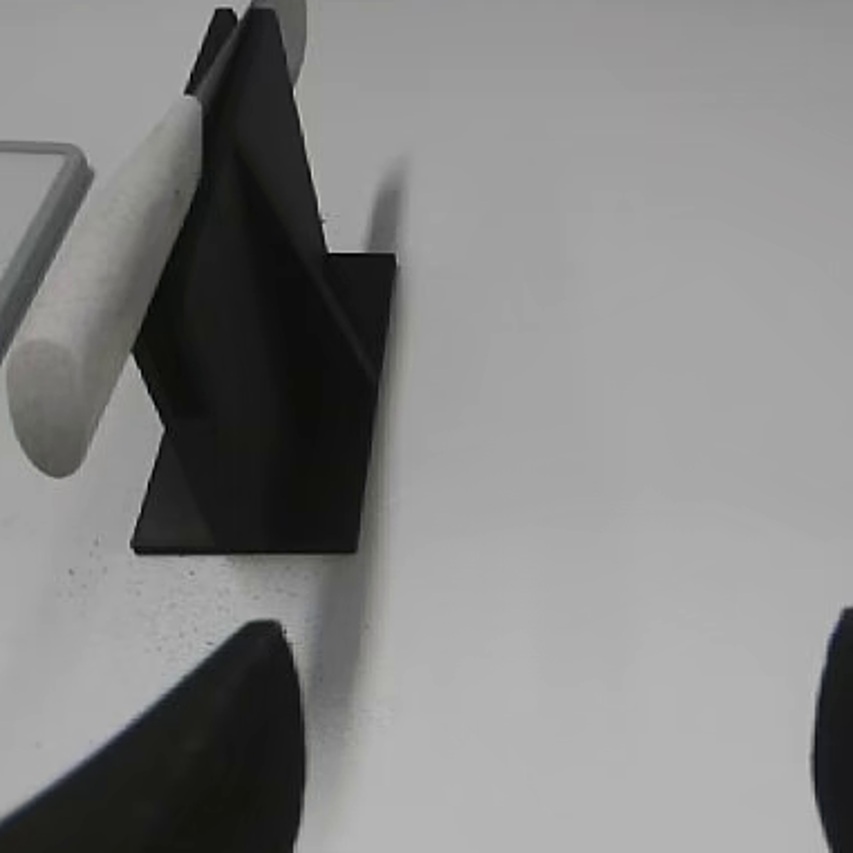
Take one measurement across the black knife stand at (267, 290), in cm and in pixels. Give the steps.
Physical size: about 16.9 cm
Edge pixels: (232, 552), (293, 102)
Size in the image = sqrt((293 - 232)^2 + (552 - 102)^2) = 454 px
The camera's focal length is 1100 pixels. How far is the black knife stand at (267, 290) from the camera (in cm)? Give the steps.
Distance = focal length * physical size / size in the image = 1100 * 16.9 / 454 = 40.9 cm
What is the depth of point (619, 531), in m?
0.398
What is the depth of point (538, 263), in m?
0.487
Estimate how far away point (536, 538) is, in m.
0.396
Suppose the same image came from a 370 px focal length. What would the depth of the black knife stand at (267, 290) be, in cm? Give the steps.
Distance = focal length * physical size / size in the image = 370 * 16.9 / 454 = 13.8 cm
